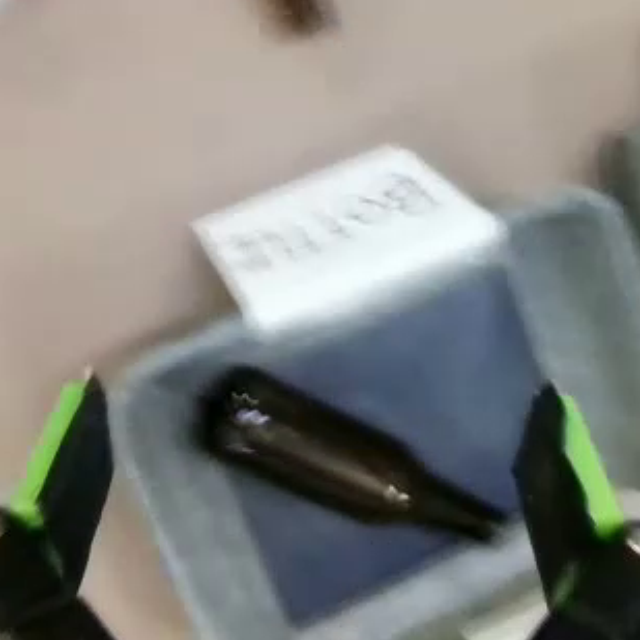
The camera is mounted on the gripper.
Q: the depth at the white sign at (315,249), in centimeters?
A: 32.7
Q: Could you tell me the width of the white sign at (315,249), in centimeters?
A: 11.5
